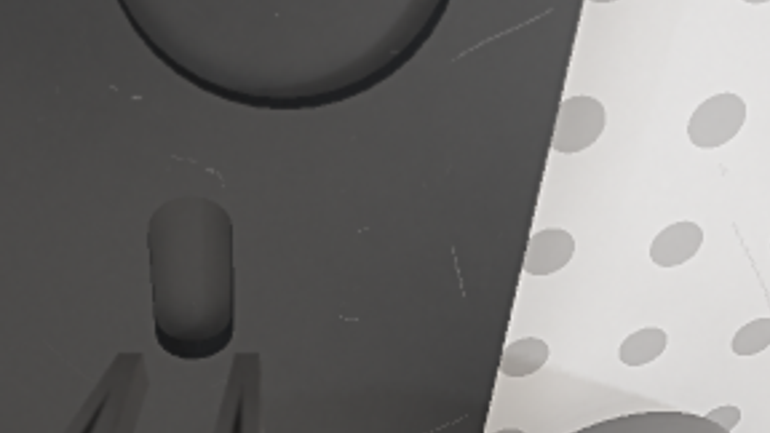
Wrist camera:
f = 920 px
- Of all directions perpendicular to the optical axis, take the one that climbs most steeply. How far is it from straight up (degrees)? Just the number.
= 54
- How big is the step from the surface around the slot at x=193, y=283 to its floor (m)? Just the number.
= 0.005
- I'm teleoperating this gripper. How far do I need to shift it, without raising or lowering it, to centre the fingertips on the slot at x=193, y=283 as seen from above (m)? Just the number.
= 0.028
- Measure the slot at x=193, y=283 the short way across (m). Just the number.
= 0.013
